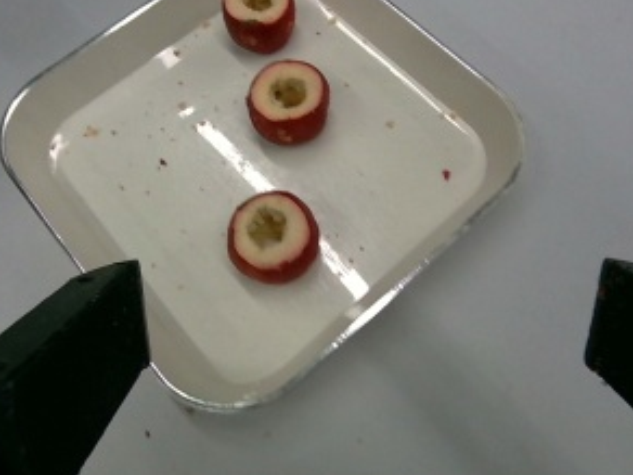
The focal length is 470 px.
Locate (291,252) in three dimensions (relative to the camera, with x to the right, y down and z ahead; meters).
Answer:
(-0.008, 0.005, 0.147)

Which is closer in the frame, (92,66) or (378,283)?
(378,283)

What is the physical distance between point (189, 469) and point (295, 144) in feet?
0.390

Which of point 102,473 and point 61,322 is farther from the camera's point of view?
point 102,473

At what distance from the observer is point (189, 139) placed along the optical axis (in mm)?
185

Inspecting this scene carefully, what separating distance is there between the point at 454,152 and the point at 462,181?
0.012 metres

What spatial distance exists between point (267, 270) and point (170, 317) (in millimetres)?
42

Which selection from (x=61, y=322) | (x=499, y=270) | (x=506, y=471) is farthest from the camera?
(x=499, y=270)

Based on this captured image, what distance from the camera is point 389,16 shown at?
18.5cm

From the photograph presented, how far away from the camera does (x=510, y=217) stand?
17.1cm

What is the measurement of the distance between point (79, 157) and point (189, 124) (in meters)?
0.045

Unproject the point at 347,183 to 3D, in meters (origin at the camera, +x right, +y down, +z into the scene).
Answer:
(0.012, -0.020, 0.176)

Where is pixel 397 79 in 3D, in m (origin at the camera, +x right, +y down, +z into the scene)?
(0.033, -0.064, 0.191)

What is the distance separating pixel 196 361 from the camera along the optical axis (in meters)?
0.156

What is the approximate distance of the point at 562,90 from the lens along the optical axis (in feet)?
0.617

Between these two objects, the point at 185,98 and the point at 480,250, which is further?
the point at 185,98

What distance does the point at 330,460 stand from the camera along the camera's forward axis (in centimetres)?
14.7

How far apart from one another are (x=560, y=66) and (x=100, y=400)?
20.3 centimetres

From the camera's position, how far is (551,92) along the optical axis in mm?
188

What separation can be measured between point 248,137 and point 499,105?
0.094 metres

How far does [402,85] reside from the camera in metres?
0.189

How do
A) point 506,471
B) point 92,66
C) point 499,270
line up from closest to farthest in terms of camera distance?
1. point 506,471
2. point 499,270
3. point 92,66

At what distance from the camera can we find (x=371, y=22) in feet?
0.629
